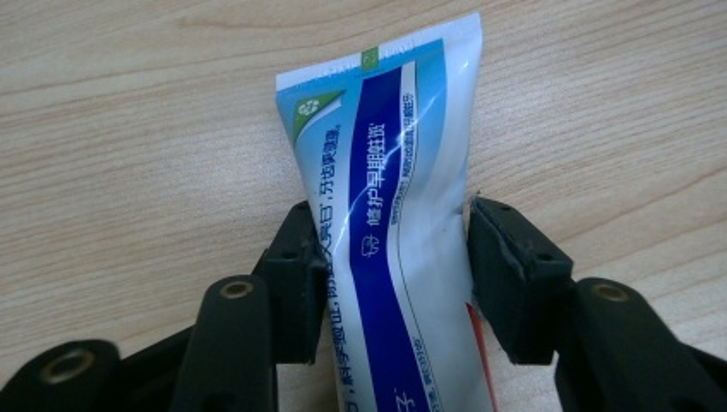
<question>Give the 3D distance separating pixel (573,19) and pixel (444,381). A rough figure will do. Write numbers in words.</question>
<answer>One hundred twenty-two millimetres</answer>
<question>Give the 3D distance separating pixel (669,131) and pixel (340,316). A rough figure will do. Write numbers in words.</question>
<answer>One hundred seventeen millimetres</answer>
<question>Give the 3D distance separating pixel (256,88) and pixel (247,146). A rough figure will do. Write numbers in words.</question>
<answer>Twenty millimetres</answer>
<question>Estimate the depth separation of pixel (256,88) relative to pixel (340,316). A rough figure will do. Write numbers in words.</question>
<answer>Forty-seven millimetres</answer>
